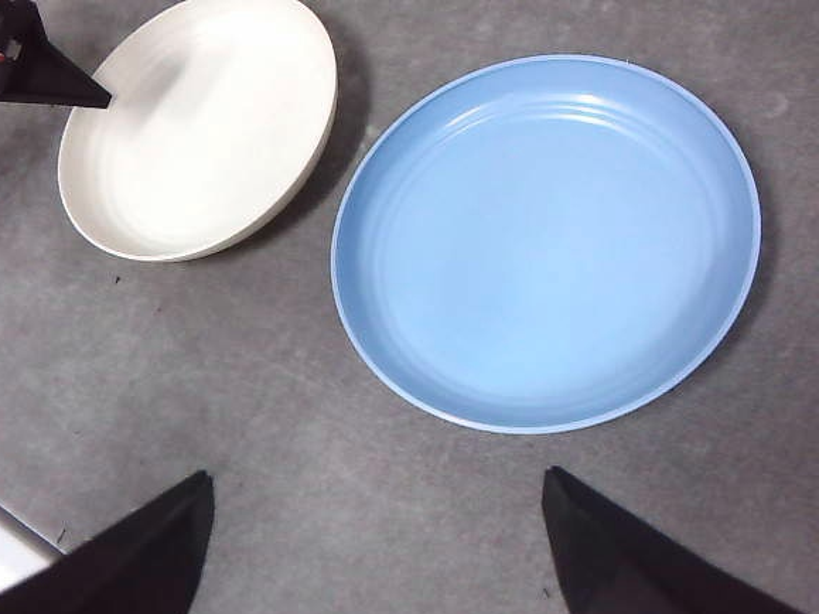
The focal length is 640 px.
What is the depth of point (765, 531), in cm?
26.0
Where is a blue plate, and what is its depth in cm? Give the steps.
Pixel: (546, 239)
Endpoints: (333, 244), (758, 244)
Size in pixels = 758 - 333 = 425 px
Physical size: about 19.7 cm
Depth = focal length * physical size / size in pixels = 640 * 19.7 / 425 = 29.7 cm
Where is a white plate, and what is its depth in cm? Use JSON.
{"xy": [211, 135], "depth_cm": 42.4}
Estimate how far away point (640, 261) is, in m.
0.307
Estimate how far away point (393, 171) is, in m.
0.354
